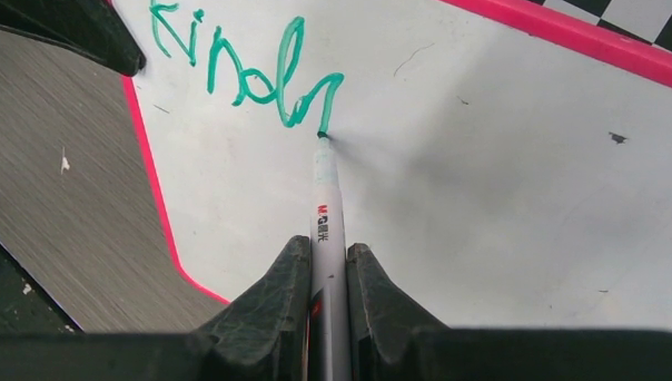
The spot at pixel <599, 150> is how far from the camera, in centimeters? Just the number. 14
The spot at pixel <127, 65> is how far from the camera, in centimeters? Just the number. 20
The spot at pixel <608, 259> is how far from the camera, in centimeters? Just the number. 16
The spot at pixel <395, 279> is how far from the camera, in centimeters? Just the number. 23
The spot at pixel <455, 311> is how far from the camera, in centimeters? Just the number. 22
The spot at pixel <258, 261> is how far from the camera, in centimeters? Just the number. 29
